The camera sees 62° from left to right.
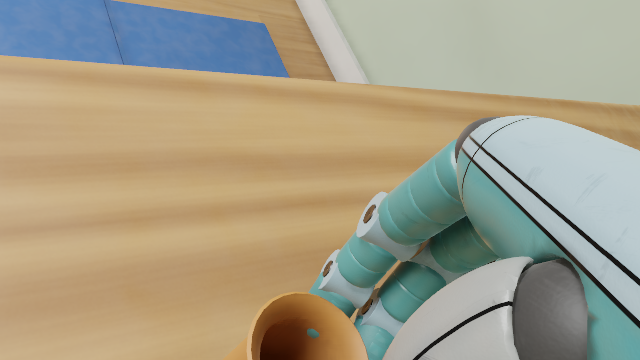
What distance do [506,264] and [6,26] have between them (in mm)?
1370

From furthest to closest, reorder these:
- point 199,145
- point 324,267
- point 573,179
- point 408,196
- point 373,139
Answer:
point 373,139, point 199,145, point 324,267, point 408,196, point 573,179

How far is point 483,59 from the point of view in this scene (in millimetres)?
1354

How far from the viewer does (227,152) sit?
0.363 m

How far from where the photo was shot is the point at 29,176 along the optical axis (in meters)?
0.282

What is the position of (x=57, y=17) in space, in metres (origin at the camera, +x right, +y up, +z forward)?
(-0.630, 0.390, 1.284)

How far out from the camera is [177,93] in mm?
369

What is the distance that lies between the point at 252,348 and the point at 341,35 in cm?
166.2

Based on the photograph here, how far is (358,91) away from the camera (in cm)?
48.6

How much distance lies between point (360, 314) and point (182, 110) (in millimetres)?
212

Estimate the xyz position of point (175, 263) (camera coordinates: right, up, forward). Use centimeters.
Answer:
(-8.0, -4.6, 29.8)

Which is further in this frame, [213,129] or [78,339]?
[213,129]

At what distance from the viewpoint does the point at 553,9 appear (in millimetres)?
1206

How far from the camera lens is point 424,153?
1.591 ft

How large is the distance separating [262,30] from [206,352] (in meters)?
1.518

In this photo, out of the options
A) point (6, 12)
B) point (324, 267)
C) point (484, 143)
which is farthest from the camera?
point (6, 12)

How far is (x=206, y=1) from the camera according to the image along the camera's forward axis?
1.644m

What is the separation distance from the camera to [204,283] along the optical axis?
0.300 m

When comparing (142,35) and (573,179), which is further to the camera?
(142,35)

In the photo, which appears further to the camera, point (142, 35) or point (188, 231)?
point (142, 35)

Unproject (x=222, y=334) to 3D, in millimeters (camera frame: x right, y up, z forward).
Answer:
(-53, -83, 289)

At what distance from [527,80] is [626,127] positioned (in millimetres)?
490
